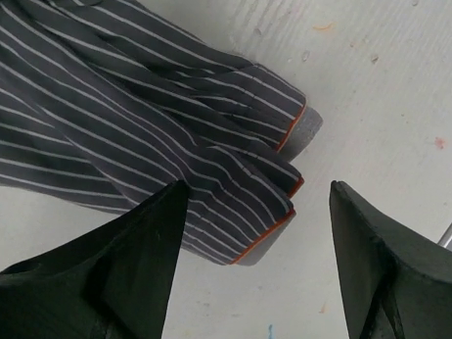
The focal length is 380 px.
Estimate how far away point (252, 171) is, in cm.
16.1
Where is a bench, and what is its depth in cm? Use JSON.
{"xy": [401, 27], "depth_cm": 18.5}
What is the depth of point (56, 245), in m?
0.178
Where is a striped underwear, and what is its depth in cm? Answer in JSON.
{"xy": [109, 106], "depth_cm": 14.6}
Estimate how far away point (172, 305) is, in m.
0.212
